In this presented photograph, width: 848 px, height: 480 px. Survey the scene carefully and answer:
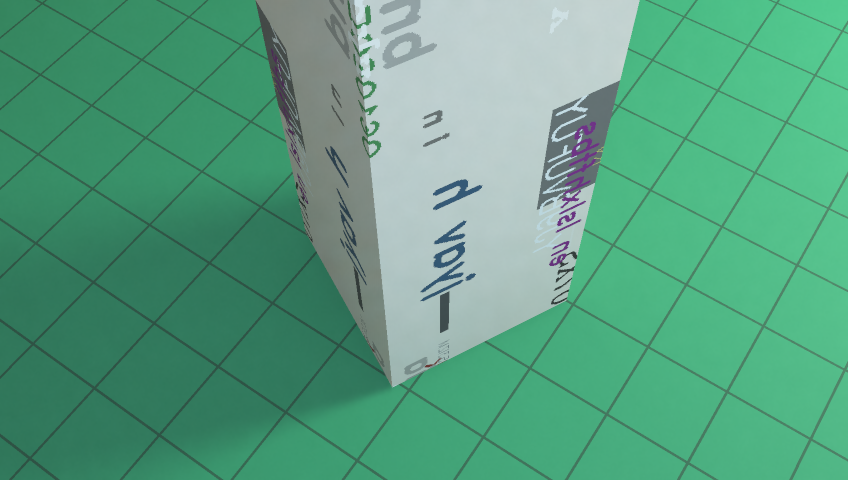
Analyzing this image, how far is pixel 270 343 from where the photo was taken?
325 mm

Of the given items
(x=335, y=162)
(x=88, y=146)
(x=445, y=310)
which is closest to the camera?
(x=335, y=162)

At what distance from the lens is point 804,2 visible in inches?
15.96

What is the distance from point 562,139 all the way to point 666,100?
151 millimetres

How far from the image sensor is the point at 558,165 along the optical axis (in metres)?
0.253

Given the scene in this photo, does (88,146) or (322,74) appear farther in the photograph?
(88,146)

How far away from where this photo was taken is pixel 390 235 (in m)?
0.238

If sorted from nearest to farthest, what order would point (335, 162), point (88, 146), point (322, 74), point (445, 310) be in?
point (322, 74) < point (335, 162) < point (445, 310) < point (88, 146)

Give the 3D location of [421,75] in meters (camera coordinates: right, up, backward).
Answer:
(-0.001, 0.033, -0.195)

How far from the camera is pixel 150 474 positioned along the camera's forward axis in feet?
0.990

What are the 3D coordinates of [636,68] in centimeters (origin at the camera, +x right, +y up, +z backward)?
(8.5, 6.9, -38.7)

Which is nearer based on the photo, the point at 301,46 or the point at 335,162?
the point at 301,46

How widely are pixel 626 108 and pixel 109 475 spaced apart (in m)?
0.230

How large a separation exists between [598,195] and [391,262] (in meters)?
0.130

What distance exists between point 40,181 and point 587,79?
8.93 inches

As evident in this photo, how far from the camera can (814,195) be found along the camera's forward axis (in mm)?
354

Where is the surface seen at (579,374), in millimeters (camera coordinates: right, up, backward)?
(51, -44, -318)

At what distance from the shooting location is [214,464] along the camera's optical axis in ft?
0.994

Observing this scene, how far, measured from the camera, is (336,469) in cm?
30.2

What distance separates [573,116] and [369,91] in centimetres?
6.7

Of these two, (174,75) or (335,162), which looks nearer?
(335,162)

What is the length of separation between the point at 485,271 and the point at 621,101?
0.130m

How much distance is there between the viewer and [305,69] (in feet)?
0.755
